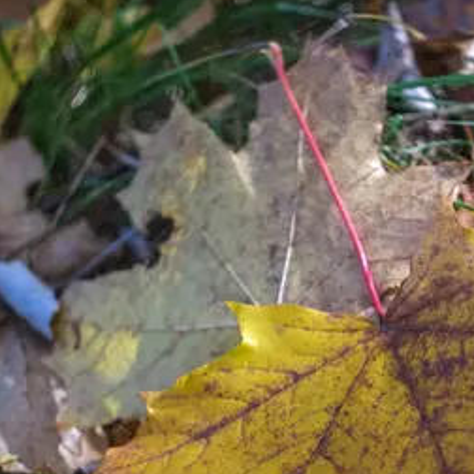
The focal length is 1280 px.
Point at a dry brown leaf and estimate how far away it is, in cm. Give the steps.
Location: (243, 237)
Opposite edges: (66, 380), (382, 110)
Span in the image = √((382 - 66)² + (380 - 110)²) = 416 px
Physical span ≈ 9.5 cm
Distance from the camera = focal length × physical span / span in the image = 1280 × 9.5 / 416 = 29.2 cm
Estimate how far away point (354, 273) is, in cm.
27.7
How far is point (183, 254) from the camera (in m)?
0.297
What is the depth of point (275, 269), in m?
0.286
